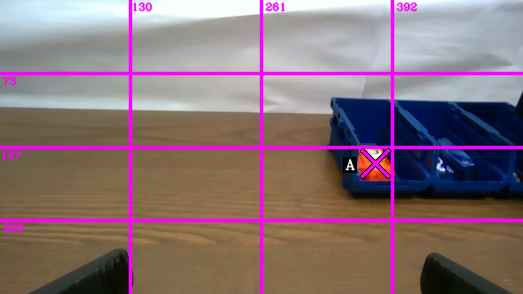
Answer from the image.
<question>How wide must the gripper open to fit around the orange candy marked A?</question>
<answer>Approx. 1.7 in.</answer>
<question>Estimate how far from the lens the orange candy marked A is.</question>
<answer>Approx. 15.8 in.</answer>
